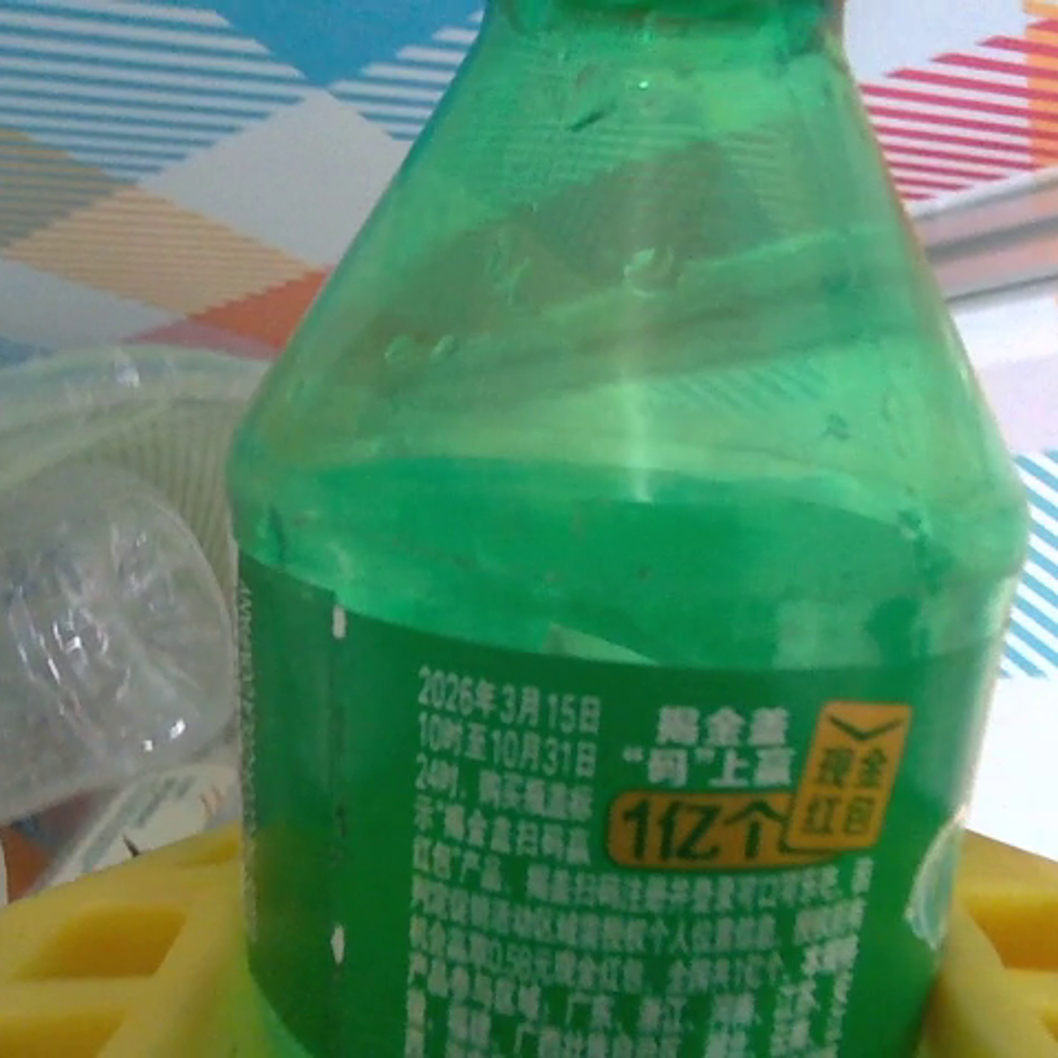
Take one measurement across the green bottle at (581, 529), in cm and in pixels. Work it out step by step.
Actual span ≈ 5.5 cm
Edges: (236, 529), (1023, 529)
Span in the image = 1023 − 236 = 787 px
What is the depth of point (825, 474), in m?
0.054
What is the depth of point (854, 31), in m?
0.228
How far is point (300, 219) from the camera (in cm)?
31.5
